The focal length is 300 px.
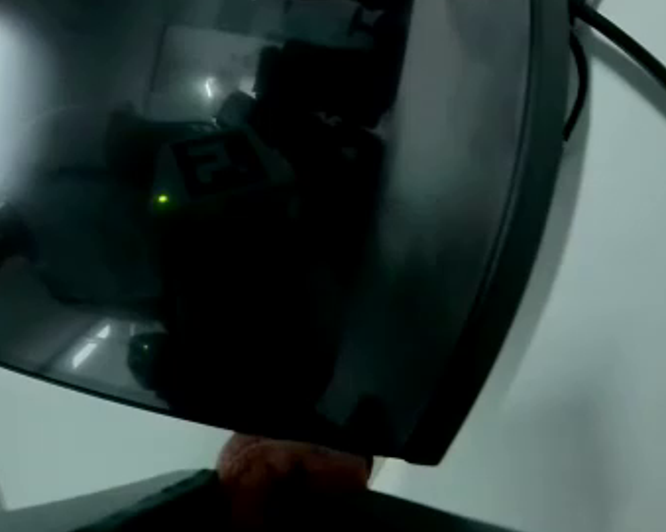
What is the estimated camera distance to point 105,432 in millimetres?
437

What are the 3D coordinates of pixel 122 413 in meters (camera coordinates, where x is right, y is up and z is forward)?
(-0.412, -0.289, 0.441)

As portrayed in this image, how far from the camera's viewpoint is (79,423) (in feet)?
1.395

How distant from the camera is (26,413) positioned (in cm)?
39.8

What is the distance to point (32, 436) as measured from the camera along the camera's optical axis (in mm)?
403

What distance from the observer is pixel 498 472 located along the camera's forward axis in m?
0.170

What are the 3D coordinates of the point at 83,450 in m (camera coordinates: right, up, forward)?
(-0.555, -0.414, 0.430)

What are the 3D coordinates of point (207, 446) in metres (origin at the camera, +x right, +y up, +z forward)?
(-0.235, -0.356, 0.475)

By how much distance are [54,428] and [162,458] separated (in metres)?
0.292

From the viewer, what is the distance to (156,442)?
1.503 feet

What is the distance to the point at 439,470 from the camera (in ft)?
0.719

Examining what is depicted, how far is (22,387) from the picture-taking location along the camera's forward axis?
0.394m

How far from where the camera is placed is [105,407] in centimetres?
43.4
